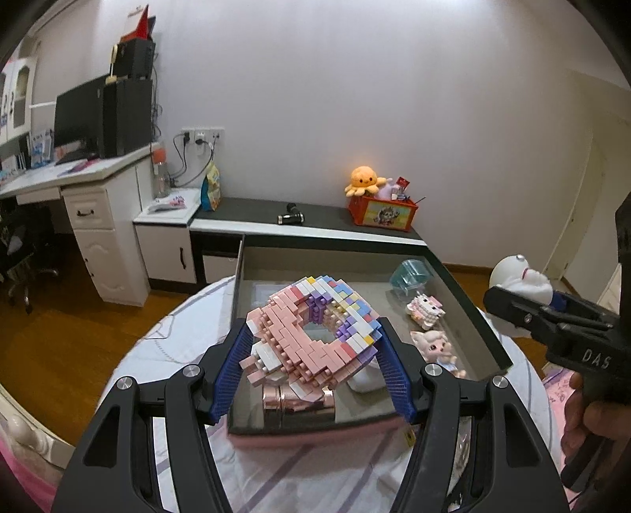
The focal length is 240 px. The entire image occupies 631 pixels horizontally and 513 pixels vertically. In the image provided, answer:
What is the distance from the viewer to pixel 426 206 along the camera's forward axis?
4.709ft

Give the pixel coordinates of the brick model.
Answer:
(312, 336)

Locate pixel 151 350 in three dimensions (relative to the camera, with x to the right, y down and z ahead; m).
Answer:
(-0.164, 0.094, 0.200)

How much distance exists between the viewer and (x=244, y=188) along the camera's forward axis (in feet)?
4.197

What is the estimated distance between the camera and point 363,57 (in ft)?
2.945

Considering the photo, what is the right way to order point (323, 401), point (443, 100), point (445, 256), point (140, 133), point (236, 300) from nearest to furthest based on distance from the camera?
point (323, 401) → point (236, 300) → point (140, 133) → point (443, 100) → point (445, 256)

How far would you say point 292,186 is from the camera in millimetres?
1302

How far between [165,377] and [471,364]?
0.343m

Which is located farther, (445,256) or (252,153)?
(445,256)

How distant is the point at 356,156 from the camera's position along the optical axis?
1228mm

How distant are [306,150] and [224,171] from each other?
45.6 centimetres

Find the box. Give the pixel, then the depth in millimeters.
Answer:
[465,312], 262 millimeters

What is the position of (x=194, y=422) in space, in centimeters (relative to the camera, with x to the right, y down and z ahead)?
(-3.2, 4.4, 5.0)

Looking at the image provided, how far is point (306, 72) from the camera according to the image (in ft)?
3.087

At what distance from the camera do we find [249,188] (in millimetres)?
1281

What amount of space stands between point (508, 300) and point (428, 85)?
1424mm

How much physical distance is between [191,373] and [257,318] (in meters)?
0.045

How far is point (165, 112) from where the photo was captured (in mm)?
956
